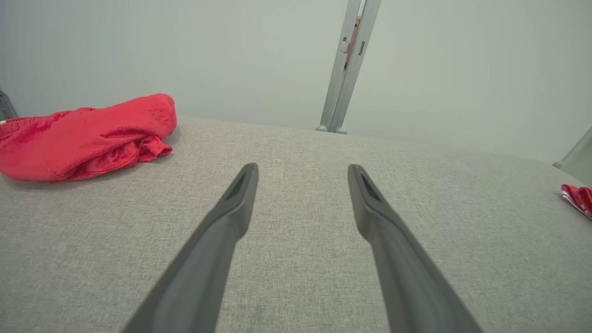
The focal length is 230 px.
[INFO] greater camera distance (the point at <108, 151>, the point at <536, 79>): the point at <536, 79>
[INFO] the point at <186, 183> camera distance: 0.252 meters
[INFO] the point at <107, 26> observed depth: 0.549 meters
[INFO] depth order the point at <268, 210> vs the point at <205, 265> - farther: the point at <268, 210>
